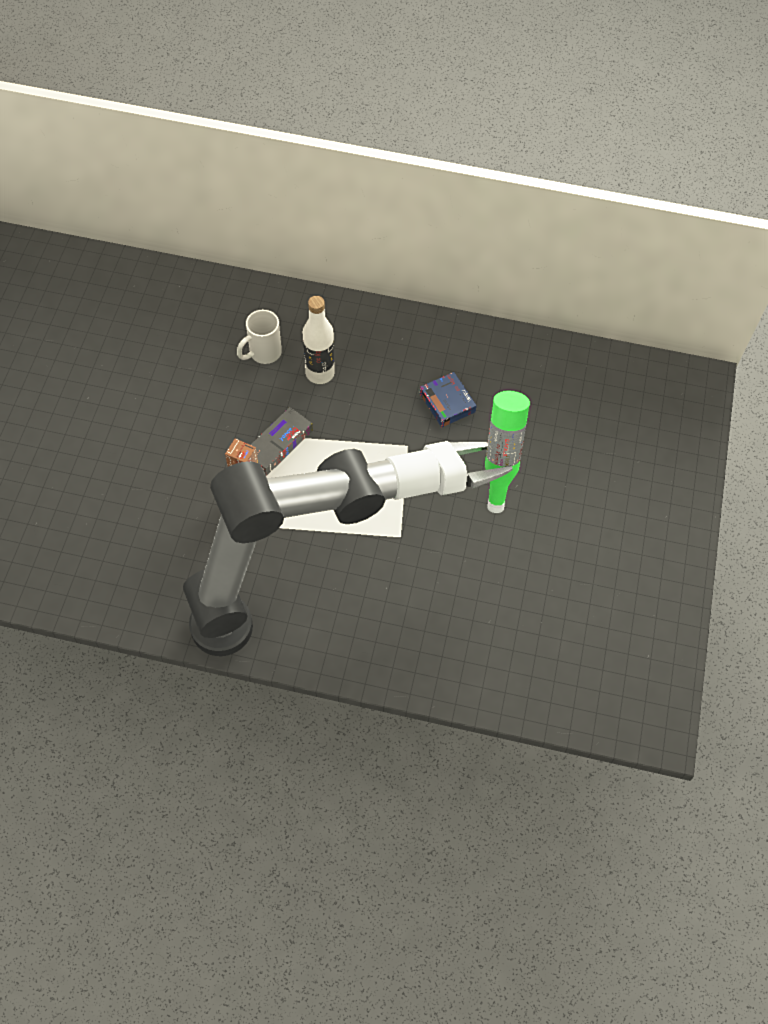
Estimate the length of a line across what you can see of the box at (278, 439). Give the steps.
Actual size ≈ 6.8 cm
Edges: (267, 428), (291, 451)
Size in the image = √((291 - 267)² + (451 - 428)²) = 33 px
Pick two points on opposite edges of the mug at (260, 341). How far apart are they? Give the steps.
Actual size ≈ 10.6 cm
Edges: (257, 361), (267, 310)
Size in the image = √((267 - 257)² + (361 - 310)²) = 52 px
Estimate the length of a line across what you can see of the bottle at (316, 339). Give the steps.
Actual size ≈ 5.9 cm
Edges: (303, 340), (333, 339)
Size in the image = √((333 - 303)² + (340 - 339)²) = 30 px
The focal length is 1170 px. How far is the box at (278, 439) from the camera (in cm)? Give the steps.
Distance = focal length × actual size / size in the image = 1170 × 6.8 / 33 = 241.1 cm
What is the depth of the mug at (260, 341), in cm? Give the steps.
Distance = focal length × actual size / size in the image = 1170 × 10.6 / 52 = 238.5 cm
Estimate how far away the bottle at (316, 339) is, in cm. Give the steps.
Distance = focal length × actual size / size in the image = 1170 × 5.9 / 30 = 230.1 cm
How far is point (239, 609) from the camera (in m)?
2.009
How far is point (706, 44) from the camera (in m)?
3.806
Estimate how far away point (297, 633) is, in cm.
214.7
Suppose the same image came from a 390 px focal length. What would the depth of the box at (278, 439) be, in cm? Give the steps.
Distance = focal length × actual size / size in the image = 390 × 6.8 / 33 = 80.4 cm
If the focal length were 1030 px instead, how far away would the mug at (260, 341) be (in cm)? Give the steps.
Distance = focal length × actual size / size in the image = 1030 × 10.6 / 52 = 210.0 cm
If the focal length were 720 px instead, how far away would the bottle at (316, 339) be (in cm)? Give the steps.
Distance = focal length × actual size / size in the image = 720 × 5.9 / 30 = 141.6 cm
